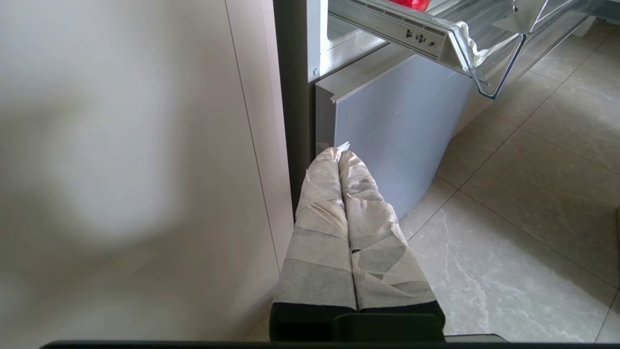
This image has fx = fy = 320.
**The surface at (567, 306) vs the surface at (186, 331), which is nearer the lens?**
the surface at (186, 331)

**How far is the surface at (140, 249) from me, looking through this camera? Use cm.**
approx. 47.0 cm

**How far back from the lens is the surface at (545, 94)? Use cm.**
approx. 182.7 cm

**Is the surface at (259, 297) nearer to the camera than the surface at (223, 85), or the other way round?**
the surface at (223, 85)

